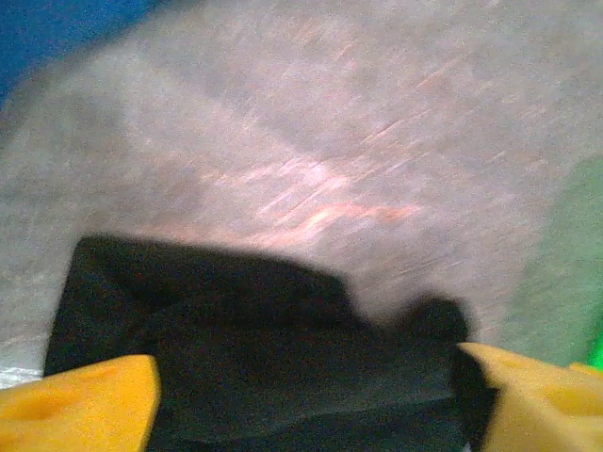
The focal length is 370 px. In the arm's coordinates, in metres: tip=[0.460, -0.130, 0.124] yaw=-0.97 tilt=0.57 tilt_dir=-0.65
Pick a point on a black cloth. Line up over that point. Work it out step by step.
Black cloth: at (270, 364)
Going straight down, the gripper lands at: (185, 244)
Offset right in the picture ≈ 0.031 m
Offset up in the picture ≈ -0.063 m
Picture right, in the arm's axes = (cos(yaw), sin(yaw)) = (cos(-0.97), sin(-0.97)) = (0.565, -0.825)
Picture up, in the arm's axes = (-sin(yaw), cos(yaw)) = (0.825, 0.565)
Move = offset right × picture right + offset up × picture up = 0.031 × (0.565, -0.825) + (-0.063) × (0.825, 0.565) = (-0.034, -0.061) m
New position = tip + move = (0.460, -0.130) + (-0.034, -0.061) = (0.426, -0.191) m
Length of the move = √((-0.034)² + (-0.061)²) = 0.070 m
Already lined up (within 0.02 m)? 0.070 ≥ 0.02, so no
